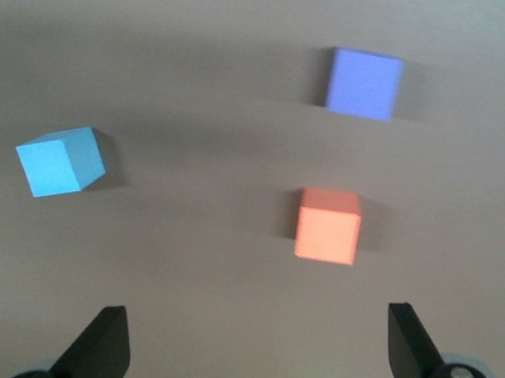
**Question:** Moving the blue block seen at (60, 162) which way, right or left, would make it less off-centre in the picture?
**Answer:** right

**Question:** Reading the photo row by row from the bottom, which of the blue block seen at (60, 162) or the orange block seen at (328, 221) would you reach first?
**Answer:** the orange block

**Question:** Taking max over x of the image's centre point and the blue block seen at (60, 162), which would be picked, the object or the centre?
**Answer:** the centre

